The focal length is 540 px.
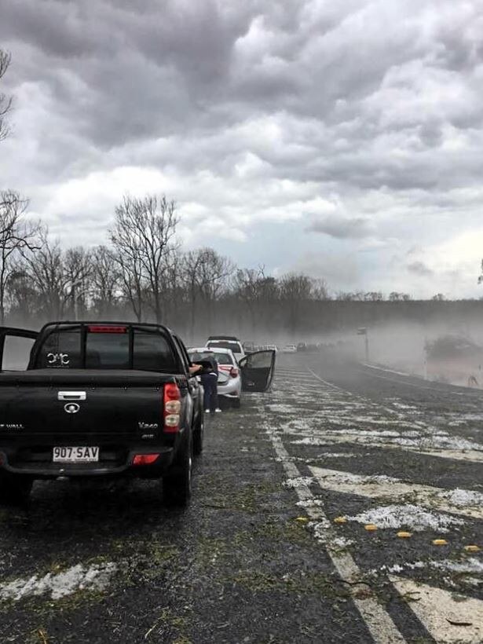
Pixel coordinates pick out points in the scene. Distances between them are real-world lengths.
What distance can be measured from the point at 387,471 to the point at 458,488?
0.99 m

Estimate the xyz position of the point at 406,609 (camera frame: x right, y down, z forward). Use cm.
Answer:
(99, 172, 323)

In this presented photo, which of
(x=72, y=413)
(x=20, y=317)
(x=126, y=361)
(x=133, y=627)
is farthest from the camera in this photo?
(x=20, y=317)

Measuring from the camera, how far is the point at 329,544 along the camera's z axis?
168 inches

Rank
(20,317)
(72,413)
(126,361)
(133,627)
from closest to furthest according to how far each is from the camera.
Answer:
(133,627) → (72,413) → (126,361) → (20,317)

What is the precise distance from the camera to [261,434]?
980cm

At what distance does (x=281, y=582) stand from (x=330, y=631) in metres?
0.66

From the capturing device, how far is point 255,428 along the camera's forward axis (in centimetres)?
1060

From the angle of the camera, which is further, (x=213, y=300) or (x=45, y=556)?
(x=213, y=300)

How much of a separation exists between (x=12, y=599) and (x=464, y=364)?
44.4 metres

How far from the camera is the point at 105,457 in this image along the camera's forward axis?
4.55 meters

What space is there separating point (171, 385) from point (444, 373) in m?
35.4

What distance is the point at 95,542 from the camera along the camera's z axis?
439cm

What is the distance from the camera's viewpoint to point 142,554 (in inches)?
163

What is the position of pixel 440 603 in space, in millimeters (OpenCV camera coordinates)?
(1221, 1723, 3295)

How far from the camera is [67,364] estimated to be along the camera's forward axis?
630 cm

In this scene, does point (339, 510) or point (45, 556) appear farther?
point (339, 510)

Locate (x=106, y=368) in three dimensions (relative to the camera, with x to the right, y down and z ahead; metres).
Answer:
(-1.56, 0.54, 6.21)

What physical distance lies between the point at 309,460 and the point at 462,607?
4.22 metres

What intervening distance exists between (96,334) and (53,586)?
3123mm

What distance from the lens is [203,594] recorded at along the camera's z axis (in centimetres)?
344

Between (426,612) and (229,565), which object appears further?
(229,565)

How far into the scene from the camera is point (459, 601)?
10.9 feet
